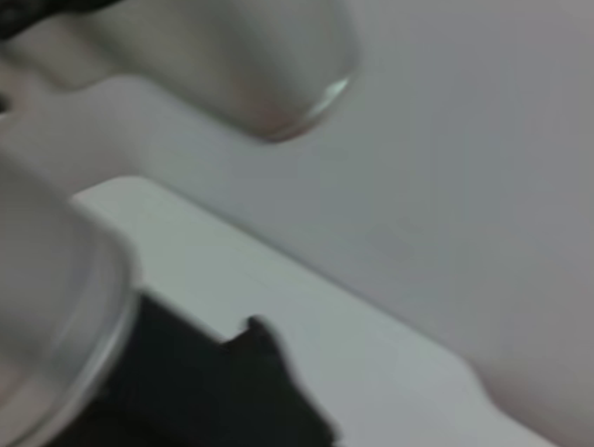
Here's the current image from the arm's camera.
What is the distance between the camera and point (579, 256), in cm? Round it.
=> approx. 45 centimetres
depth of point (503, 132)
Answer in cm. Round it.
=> approx. 45 centimetres
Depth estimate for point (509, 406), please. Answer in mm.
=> approx. 538 millimetres
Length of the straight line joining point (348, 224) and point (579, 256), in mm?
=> approx. 174 millimetres
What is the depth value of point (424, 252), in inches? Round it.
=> approx. 21 inches
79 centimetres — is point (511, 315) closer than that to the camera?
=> yes
